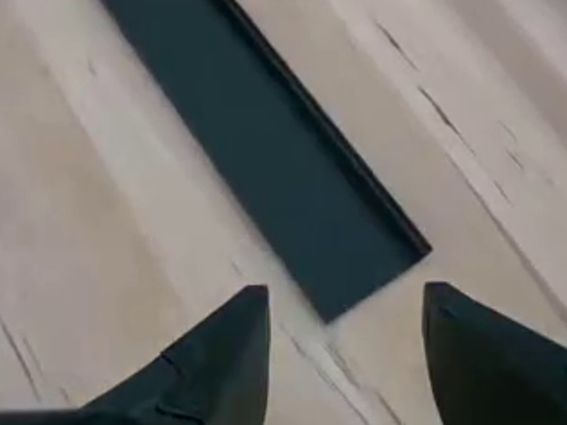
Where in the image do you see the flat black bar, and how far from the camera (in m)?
(235, 110), 0.243 m

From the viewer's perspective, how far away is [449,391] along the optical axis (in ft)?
0.30

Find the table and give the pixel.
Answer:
[347, 384]

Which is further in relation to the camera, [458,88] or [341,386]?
[458,88]

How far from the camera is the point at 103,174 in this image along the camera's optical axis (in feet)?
0.72

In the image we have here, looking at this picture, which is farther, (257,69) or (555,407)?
(257,69)

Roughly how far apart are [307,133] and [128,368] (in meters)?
0.12

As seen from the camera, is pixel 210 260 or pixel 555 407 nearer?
pixel 555 407

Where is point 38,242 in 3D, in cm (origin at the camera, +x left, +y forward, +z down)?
(8.6, 20.5, 1.1)

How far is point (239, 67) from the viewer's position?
25.3 centimetres

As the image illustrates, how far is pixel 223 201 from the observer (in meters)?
0.22

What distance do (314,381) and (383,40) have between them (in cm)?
16.1

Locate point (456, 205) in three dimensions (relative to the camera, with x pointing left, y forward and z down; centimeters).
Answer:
(-7.1, 23.7, -0.3)

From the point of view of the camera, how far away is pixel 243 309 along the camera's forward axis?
0.297ft

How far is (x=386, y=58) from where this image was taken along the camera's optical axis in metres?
0.27

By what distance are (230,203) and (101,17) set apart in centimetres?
10.5

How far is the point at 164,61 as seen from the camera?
0.25 meters

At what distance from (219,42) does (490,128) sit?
0.13 metres

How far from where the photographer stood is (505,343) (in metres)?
0.08
